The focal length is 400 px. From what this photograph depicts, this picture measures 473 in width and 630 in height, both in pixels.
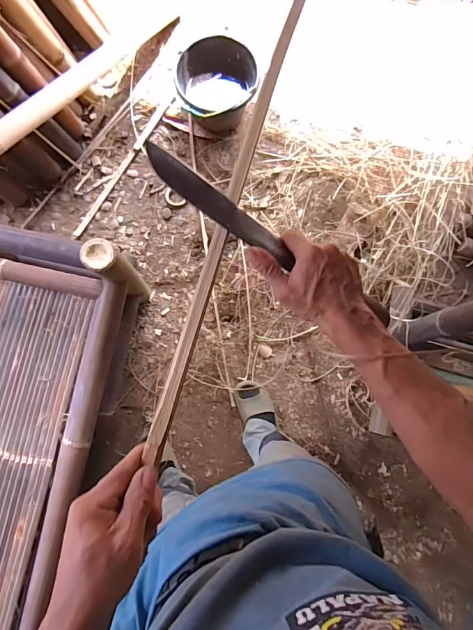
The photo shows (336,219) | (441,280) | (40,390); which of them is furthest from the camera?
(336,219)

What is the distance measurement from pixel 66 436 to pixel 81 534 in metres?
0.774

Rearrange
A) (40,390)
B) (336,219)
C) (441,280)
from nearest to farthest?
(40,390), (441,280), (336,219)

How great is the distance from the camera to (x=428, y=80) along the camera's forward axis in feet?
4.928

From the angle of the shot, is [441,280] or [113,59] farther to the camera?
[113,59]

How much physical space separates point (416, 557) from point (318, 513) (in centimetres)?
110.6

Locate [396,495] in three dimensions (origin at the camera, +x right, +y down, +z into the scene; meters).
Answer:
(0.533, 0.605, 1.338)

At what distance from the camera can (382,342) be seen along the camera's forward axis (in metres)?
0.396

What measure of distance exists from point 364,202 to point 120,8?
3.806ft

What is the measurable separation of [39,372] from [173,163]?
84.6 centimetres

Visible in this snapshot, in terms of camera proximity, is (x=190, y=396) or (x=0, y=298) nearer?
(x=0, y=298)

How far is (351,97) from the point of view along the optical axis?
1.495 m

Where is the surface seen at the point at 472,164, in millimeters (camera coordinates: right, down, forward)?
(786, -501, 1310)

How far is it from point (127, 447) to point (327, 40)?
166.4 centimetres

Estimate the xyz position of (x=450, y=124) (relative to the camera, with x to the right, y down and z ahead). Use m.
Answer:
(0.786, -0.702, 1.443)

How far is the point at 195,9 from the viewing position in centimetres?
146.7

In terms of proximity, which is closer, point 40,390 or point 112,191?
point 40,390

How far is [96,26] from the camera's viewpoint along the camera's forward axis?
135.7 cm

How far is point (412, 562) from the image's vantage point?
130.4 centimetres

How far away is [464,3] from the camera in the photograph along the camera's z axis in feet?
4.998

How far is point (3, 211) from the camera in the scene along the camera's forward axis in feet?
4.575

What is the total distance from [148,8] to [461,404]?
5.701 ft

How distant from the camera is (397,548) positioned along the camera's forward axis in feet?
4.277
